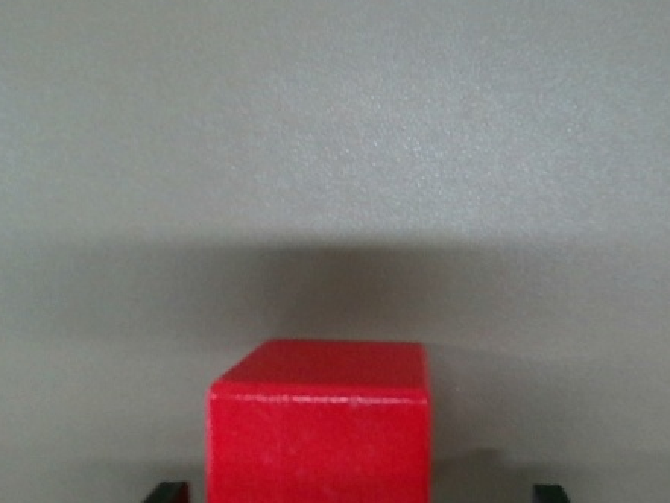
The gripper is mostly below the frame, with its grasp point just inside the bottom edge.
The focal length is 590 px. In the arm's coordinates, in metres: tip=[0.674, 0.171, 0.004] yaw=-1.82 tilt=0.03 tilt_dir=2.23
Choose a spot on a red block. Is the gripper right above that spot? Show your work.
Red block: at (319, 435)
Going straight down, the gripper lands at: (362, 498)
Error right in the picture ≈ -0.005 m
Error up in the picture ≈ 0.034 m
Picture right, in the arm's axes = (cos(yaw), sin(yaw)) = (cos(-1.82), sin(-1.82)) = (-0.247, -0.969)
Picture up, in the arm's axes = (-sin(yaw), cos(yaw)) = (0.969, -0.247)
Move = error right × picture right + error up × picture up = -0.005 × (-0.247, -0.969) + 0.034 × (0.969, -0.247) = (0.034, -0.004) m
New position = tip + move = (0.674, 0.171) + (0.034, -0.004) = (0.708, 0.167) m
Distance to move = √(0.034² + (-0.004)²) = 0.034 m
Lined up (within 0.02 m)? 0.034 ≥ 0.02, so no
